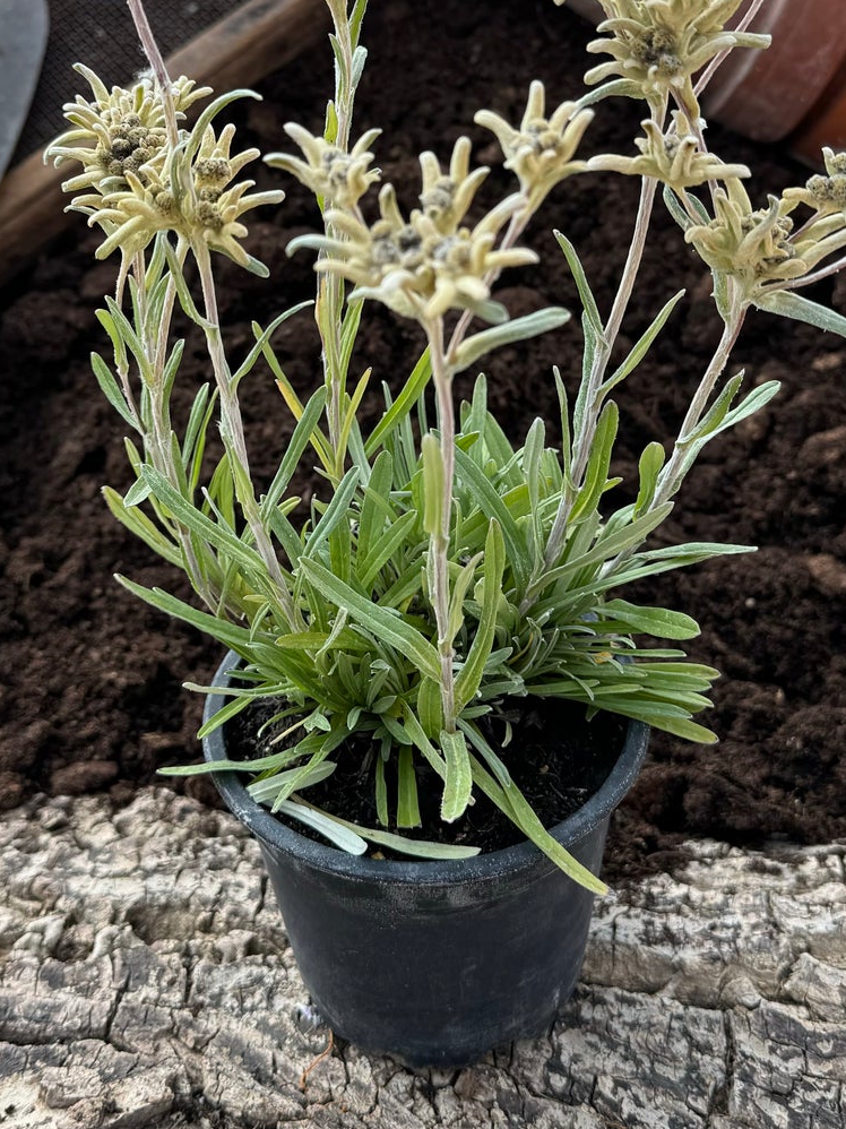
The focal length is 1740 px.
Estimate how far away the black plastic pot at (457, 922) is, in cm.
45.5
